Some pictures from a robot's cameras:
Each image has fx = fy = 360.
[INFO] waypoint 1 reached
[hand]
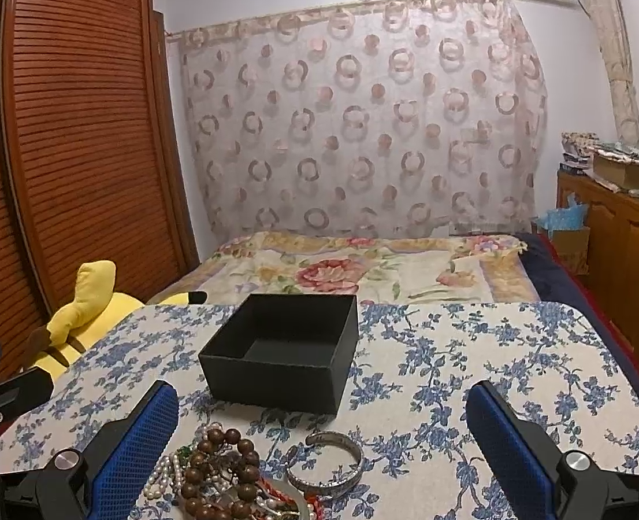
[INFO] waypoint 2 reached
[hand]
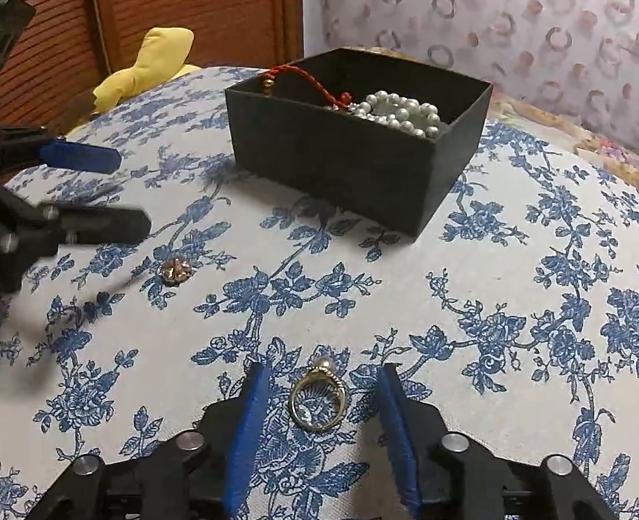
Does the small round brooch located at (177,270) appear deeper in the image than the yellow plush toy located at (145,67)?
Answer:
No
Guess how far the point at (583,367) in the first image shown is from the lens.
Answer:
About 11.3 in
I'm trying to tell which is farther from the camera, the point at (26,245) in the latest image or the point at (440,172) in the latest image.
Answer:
The point at (440,172) in the latest image
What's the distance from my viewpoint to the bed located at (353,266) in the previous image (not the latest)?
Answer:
About 53.3 in
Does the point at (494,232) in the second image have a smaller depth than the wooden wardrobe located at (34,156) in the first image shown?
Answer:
Yes
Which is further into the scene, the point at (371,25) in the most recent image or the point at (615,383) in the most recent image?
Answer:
The point at (371,25) in the most recent image
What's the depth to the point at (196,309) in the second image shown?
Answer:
About 6.0 in
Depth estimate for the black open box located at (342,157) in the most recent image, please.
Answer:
About 6.8 in
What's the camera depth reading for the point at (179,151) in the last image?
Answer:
About 10.1 in
